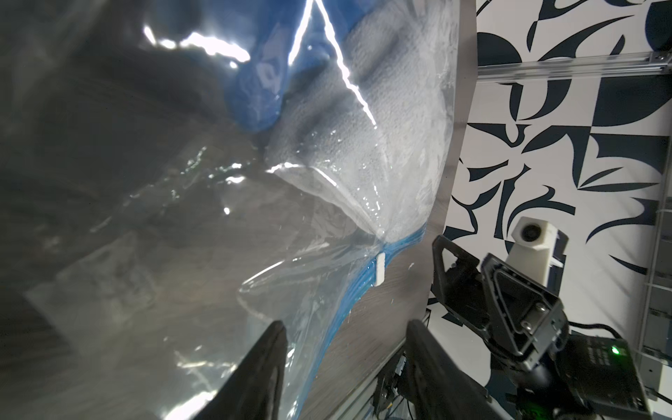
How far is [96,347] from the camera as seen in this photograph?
0.281 ft

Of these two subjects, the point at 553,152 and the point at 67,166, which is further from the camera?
the point at 553,152

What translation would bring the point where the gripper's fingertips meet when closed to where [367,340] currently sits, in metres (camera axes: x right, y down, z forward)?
(0.035, 0.127, 0.228)

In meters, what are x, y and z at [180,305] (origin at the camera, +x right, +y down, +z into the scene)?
(-0.074, 0.044, 0.108)

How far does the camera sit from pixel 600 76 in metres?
0.630

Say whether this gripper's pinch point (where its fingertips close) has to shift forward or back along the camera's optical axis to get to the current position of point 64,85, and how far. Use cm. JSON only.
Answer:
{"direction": "back", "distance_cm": 2.6}

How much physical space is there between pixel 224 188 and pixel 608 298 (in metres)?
0.841

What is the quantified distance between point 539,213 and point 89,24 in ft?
2.797

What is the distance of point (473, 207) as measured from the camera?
73.5cm

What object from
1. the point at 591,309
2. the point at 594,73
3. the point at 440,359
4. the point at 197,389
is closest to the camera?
the point at 440,359

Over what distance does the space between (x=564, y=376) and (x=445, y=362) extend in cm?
29.3

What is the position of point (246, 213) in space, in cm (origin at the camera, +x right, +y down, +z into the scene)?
(-5.2, 0.6, 12.9)

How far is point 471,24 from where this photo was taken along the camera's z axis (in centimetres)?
54.8

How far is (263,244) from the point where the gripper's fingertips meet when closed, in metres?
0.072

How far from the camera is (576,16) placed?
0.540 m

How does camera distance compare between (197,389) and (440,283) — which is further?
(440,283)

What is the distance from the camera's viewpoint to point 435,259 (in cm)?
26.6

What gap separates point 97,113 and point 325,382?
266 mm

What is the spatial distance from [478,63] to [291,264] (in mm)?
875

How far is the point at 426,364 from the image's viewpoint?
7.4 centimetres

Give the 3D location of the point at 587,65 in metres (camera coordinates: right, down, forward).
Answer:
(0.665, -0.345, 0.633)

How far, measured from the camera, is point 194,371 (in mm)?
119

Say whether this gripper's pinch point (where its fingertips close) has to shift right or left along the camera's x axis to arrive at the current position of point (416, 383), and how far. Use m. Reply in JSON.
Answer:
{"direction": "right", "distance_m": 0.027}

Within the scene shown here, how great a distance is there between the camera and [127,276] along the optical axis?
90 millimetres

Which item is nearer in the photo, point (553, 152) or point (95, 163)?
point (95, 163)

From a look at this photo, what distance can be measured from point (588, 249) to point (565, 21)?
0.521 m

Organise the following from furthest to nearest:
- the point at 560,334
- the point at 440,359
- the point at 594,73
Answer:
the point at 594,73, the point at 560,334, the point at 440,359
